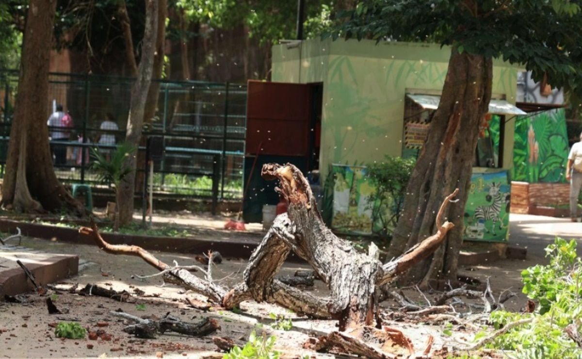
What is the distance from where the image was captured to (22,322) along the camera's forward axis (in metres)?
14.4

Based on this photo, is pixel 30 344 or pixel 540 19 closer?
pixel 30 344

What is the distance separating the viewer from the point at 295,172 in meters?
16.5

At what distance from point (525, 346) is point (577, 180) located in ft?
87.0

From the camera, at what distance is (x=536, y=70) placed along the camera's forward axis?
68.2ft

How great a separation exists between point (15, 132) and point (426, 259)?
33.1 feet

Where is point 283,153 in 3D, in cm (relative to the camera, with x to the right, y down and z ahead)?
(-12, -43, 3153)

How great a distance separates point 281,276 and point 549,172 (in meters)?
29.8

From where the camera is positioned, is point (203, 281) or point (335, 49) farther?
point (335, 49)

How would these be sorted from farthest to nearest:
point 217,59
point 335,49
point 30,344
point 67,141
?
1. point 217,59
2. point 67,141
3. point 335,49
4. point 30,344

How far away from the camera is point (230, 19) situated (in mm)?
47656

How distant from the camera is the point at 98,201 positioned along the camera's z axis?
36031mm

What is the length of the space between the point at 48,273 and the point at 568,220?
2289 cm

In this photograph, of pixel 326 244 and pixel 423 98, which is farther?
pixel 423 98

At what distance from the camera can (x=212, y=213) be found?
35500 millimetres

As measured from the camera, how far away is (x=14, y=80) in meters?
36.0

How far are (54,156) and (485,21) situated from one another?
16.0 meters

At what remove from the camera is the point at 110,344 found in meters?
13.4

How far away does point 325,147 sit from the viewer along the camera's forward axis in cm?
2975

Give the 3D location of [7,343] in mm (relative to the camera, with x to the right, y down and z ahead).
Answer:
(-1884, 1088, 12930)

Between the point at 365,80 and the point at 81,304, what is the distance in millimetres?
13804

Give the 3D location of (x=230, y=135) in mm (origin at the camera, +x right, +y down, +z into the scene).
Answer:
(-1117, -812, 36000)

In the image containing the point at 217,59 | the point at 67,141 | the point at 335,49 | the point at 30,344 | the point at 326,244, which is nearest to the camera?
the point at 30,344
